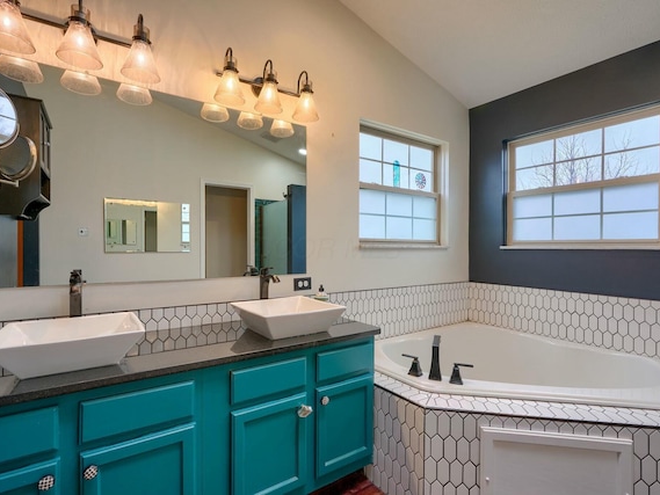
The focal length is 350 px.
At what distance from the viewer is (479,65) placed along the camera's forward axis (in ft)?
9.17

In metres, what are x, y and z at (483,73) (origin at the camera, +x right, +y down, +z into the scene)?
(1.24, -1.41, 2.86)

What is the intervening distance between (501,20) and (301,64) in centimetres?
138

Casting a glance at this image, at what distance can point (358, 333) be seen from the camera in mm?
1855

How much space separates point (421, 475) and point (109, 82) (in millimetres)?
2450

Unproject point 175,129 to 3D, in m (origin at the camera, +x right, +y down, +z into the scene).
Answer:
(-0.84, -0.64, 1.91)

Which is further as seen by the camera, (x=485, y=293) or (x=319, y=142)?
(x=485, y=293)

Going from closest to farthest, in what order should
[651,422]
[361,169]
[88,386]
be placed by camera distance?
1. [88,386]
2. [651,422]
3. [361,169]

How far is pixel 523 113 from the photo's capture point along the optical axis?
2.94 m

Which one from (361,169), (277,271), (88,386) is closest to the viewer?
(88,386)

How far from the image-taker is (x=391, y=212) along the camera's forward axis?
2.93 m

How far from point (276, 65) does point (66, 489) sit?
2307 mm

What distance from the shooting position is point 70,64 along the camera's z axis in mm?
1590

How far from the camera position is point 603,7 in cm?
213

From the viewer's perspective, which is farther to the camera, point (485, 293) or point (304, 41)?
point (485, 293)

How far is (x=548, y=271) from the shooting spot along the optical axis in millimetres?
2818

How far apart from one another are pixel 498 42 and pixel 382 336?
7.59 ft

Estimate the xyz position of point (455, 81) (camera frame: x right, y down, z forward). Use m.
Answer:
(1.07, -1.42, 3.03)

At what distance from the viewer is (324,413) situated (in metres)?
1.75

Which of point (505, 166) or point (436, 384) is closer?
point (436, 384)

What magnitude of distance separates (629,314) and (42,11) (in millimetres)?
3728

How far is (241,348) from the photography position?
1.55 metres

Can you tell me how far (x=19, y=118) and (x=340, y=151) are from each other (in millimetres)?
1737
